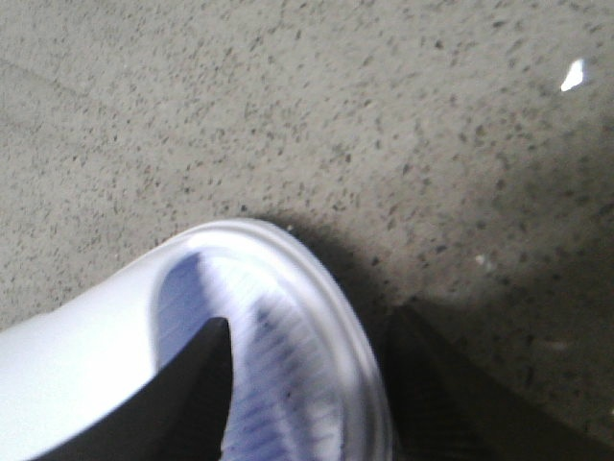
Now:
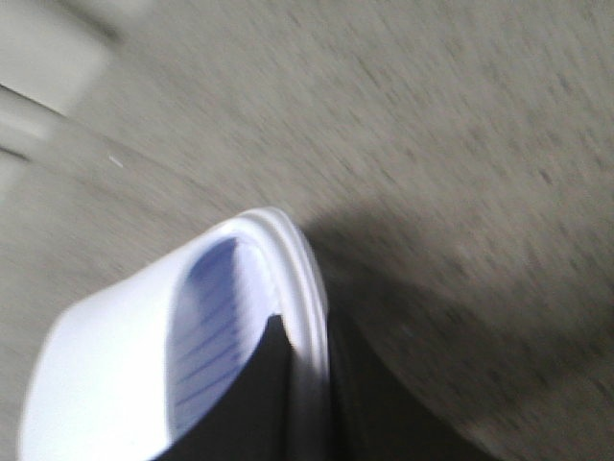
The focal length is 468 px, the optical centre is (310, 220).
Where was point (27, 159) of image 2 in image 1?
out of view
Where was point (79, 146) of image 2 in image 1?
out of view
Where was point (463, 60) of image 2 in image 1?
out of view
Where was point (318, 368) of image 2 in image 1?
moved
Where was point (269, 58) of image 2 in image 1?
out of view
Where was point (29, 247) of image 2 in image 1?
out of view
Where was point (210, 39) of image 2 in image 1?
out of view
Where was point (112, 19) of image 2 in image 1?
out of view
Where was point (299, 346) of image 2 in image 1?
moved
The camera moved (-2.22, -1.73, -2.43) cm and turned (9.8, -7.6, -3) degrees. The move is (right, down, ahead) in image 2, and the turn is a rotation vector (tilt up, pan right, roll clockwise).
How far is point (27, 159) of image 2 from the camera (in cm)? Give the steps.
Same point in image 1: out of view, so can't triangulate
Depth by eye: about 51.7 cm
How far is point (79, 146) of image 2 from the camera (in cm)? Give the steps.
Same point in image 1: out of view, so can't triangulate
Depth by eye: about 46.2 cm
